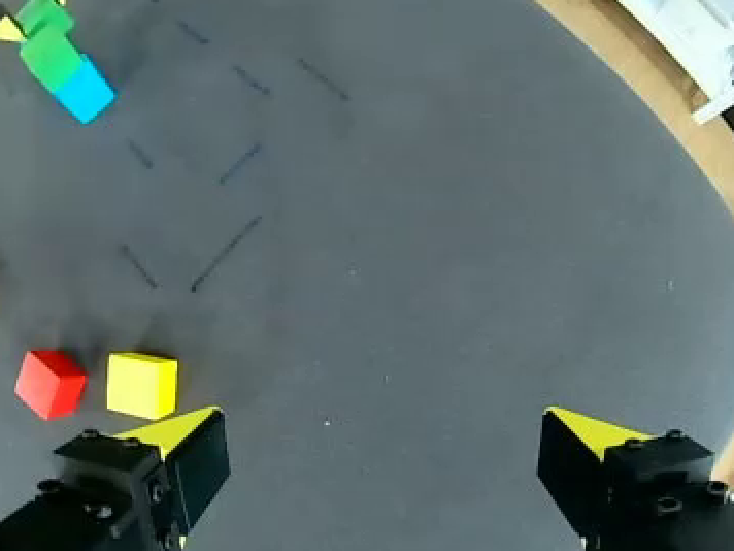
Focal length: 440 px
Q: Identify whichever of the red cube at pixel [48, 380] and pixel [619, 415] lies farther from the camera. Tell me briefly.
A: Pixel [619, 415] is deeper.
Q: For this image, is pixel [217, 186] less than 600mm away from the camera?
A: Yes
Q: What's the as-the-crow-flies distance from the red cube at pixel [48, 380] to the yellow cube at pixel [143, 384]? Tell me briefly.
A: 66mm
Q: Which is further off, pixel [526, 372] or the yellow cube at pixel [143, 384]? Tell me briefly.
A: Looks like pixel [526, 372].
